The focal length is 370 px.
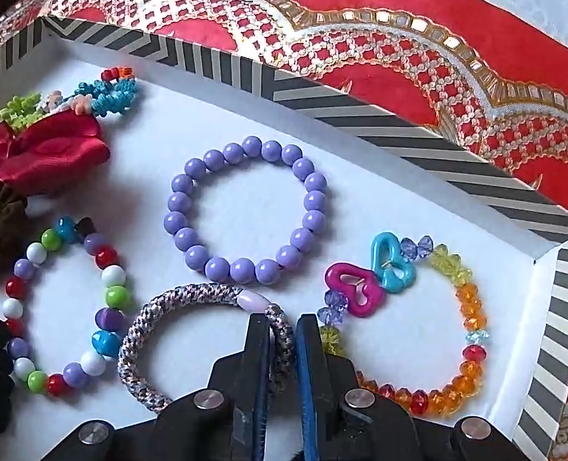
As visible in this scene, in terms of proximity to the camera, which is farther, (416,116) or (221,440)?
(416,116)

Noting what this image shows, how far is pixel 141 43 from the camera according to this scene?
0.551 feet

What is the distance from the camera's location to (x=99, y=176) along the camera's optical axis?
16.1cm

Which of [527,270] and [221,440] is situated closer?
[221,440]

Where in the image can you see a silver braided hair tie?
(153, 359)

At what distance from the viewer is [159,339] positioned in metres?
0.128

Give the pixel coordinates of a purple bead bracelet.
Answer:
(247,214)

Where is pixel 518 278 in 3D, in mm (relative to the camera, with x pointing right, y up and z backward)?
(102, -21, -139)

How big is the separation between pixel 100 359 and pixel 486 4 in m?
0.259

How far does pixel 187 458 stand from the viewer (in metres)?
0.061

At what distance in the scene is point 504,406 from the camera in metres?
0.110

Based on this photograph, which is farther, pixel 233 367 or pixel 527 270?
pixel 527 270

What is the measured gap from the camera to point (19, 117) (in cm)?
17.4

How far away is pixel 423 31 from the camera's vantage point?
0.166 meters

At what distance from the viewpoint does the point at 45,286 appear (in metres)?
0.135

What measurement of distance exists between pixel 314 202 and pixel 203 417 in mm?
97

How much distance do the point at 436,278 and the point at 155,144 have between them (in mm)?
140

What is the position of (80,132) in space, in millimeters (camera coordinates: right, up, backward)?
(-99, 48, -159)

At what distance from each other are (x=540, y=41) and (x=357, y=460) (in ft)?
0.737
